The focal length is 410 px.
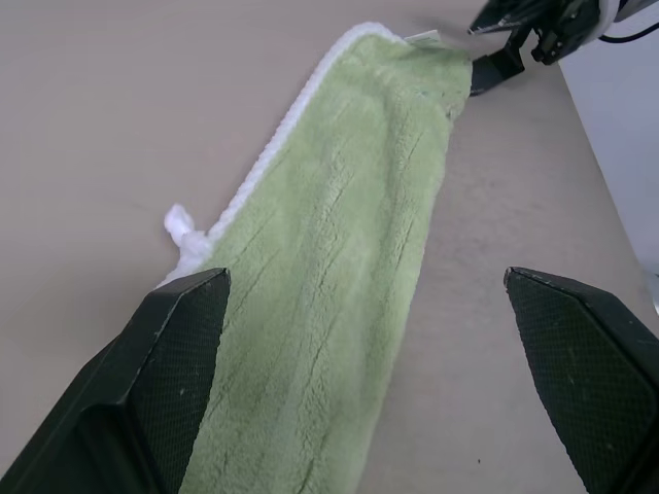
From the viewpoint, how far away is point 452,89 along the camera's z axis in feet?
1.02

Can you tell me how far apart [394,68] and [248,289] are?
223 millimetres

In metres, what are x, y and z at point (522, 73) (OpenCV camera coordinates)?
(0.178, -0.162, 0.370)

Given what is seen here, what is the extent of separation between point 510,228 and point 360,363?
136mm

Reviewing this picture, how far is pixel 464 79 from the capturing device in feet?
1.06

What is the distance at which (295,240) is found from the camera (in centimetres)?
19.5

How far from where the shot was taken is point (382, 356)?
177mm

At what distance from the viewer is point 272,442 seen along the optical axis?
0.462 feet

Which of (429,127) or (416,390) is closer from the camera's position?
(416,390)

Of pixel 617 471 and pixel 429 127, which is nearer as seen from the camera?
pixel 617 471

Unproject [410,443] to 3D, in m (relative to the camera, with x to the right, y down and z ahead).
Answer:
(0.032, 0.077, 0.159)

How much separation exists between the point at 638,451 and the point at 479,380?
4.97 inches

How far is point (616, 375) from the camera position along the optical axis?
0.206 feet

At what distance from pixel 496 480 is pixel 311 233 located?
0.427 ft

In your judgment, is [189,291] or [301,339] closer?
[189,291]

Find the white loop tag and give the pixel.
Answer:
(182,226)

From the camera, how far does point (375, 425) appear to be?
160 millimetres

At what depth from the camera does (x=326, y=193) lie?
21.8 cm
